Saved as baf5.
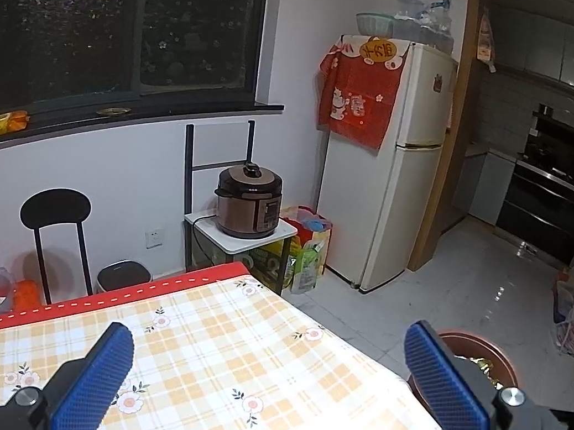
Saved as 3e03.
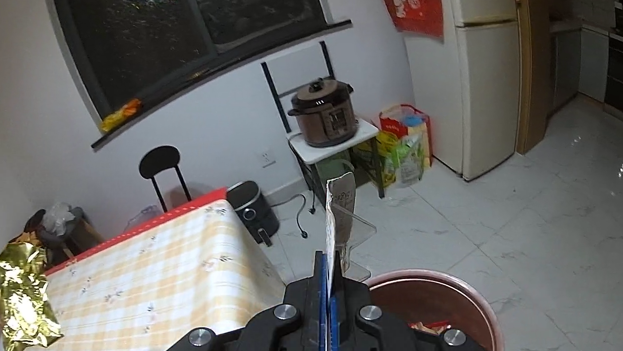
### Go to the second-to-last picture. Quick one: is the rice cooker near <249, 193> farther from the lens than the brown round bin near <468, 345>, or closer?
farther

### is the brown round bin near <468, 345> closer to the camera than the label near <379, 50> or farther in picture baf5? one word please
closer

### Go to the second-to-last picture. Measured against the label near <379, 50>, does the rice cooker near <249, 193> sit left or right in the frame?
left

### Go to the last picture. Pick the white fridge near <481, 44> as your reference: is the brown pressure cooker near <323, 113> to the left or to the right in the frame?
left

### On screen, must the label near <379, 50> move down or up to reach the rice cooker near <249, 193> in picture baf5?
down

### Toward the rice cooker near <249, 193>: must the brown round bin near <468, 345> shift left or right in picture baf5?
left

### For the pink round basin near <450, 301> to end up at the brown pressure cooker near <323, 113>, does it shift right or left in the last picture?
left

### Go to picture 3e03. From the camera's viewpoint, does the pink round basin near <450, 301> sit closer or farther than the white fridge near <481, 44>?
closer

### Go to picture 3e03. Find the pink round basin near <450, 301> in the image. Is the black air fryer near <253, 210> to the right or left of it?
left

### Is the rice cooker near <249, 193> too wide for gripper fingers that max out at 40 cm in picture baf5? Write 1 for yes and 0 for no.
0

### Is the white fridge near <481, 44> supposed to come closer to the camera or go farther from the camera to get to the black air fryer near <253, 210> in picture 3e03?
farther

